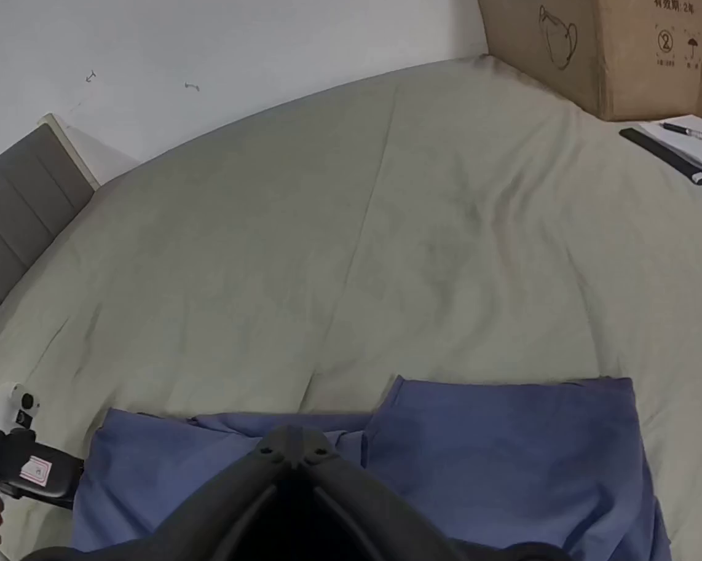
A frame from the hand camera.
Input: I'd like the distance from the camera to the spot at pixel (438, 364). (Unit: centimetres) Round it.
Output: Approximately 25 centimetres.
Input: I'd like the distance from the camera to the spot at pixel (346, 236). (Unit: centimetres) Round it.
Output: Approximately 39 centimetres.
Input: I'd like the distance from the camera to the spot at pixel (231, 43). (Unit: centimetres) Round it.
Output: Approximately 86 centimetres.
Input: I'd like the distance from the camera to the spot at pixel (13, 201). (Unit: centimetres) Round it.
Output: Approximately 73 centimetres.
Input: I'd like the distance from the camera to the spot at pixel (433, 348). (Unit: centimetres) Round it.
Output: Approximately 26 centimetres.
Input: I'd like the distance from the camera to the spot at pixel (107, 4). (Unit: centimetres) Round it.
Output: Approximately 69 centimetres.
